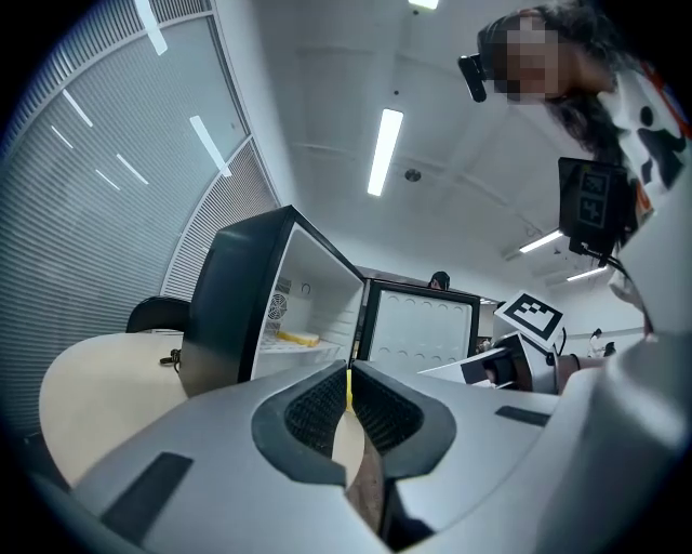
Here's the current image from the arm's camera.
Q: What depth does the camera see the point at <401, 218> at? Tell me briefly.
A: About 10.9 feet.
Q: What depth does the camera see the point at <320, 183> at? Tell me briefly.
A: About 9.6 feet.
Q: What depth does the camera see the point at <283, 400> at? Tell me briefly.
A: About 0.2 feet.
